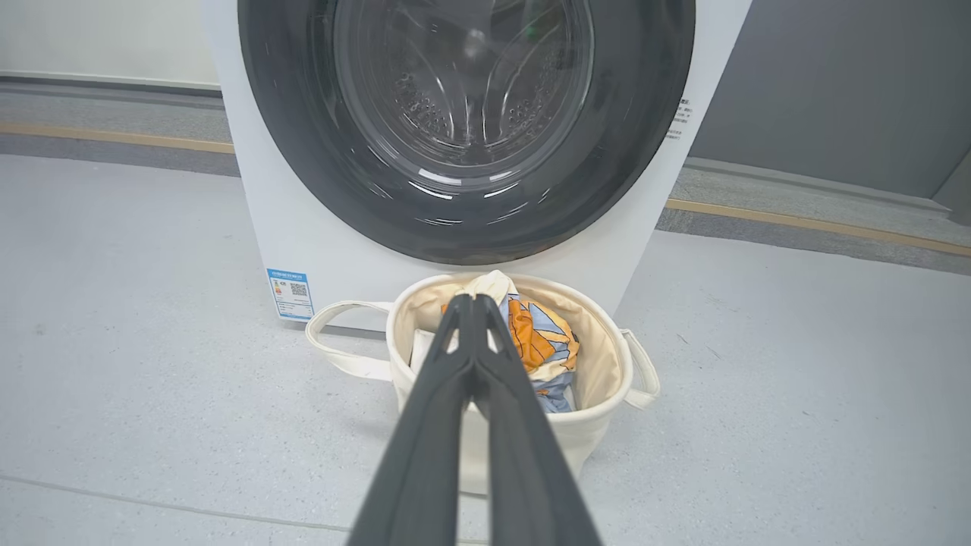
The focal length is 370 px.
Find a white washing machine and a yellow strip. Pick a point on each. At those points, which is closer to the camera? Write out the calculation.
White washing machine: pixel (463, 130), depth ≈ 53.4 cm
Yellow strip: pixel (86, 135), depth ≈ 123.2 cm
Depths: 53.4 < 123.2
Answer: white washing machine
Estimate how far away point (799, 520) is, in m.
0.58
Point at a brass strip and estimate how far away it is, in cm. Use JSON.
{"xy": [683, 205], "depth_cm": 131.3}
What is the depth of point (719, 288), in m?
1.12
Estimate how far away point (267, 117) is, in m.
0.47
